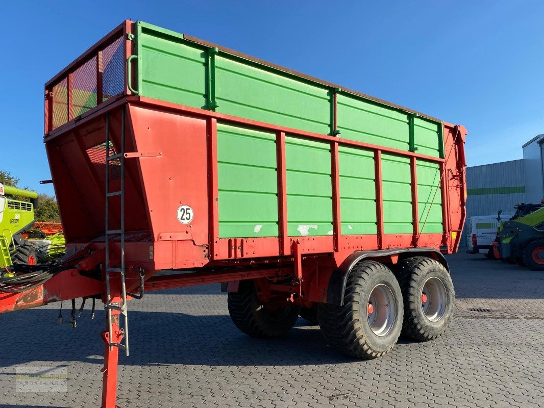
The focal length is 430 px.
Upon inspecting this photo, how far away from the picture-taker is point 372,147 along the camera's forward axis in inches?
225

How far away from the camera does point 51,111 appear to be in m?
4.91

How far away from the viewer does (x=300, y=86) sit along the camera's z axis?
4984mm

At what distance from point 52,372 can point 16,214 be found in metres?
8.64

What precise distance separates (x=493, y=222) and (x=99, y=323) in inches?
703

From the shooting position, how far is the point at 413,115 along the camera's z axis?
6.52 metres

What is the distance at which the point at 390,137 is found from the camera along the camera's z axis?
6105mm

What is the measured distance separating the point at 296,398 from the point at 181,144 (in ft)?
8.65

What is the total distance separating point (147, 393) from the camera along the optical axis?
436 cm

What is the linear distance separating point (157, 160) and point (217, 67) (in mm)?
1172

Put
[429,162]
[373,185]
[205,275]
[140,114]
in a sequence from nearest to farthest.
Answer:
[140,114] < [205,275] < [373,185] < [429,162]

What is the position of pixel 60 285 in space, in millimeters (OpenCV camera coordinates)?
(-1824, 703, 3732)

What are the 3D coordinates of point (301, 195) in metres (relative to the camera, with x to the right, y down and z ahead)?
(0.33, -0.09, 4.84)

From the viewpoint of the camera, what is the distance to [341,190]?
5.30 meters

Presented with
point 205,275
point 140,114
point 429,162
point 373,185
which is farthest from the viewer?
point 429,162

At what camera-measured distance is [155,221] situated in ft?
11.9

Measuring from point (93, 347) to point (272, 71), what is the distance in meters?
4.53

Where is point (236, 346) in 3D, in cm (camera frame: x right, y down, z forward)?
(-50, 202, 614)

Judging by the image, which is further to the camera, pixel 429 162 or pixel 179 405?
pixel 429 162

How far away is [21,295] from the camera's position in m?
3.50

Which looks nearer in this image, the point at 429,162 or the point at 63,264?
the point at 63,264

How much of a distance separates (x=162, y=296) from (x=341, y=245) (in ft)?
24.4
